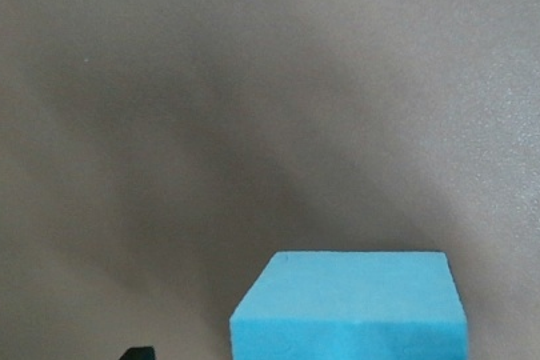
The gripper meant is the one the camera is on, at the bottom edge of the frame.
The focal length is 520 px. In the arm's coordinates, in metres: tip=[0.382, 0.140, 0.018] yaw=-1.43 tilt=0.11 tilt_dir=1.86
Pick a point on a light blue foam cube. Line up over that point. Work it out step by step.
Light blue foam cube: at (350, 339)
Where the gripper would land: (309, 352)
Gap right in the image ≈ 0.016 m
Gap up in the image ≈ 0.022 m
Image right, in the arm's axes = (cos(yaw), sin(yaw)) = (cos(-1.43), sin(-1.43)) = (0.140, -0.990)
Image up, in the arm's axes = (-sin(yaw), cos(yaw)) = (0.990, 0.140)
Move = gap right × image right + gap up × image up = 0.016 × (0.140, -0.990) + 0.022 × (0.990, 0.140) = (0.024, -0.013) m
Target = tip + move = (0.382, 0.140) + (0.024, -0.013) = (0.406, 0.127) m
Length of the move = √(0.024² + (-0.013)²) = 0.027 m
Lined up already (within 0.02 m)? 0.027 ≥ 0.02, so no
